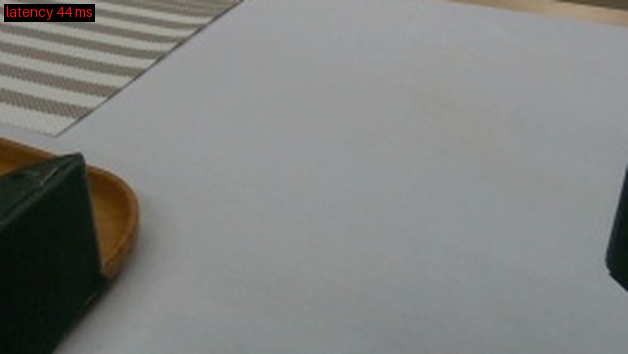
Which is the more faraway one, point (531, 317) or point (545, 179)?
Point (545, 179), I'd say.
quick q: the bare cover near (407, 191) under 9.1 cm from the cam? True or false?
False
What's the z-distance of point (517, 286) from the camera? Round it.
Depth: 17 cm.
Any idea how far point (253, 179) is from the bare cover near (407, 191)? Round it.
My estimate is 6 cm.
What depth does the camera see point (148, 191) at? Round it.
The depth is 21 cm.
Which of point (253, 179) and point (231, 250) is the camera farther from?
Point (253, 179) lies farther out.
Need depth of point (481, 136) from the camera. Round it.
It's about 25 cm away.
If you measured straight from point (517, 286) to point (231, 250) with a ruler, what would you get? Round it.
~10 cm
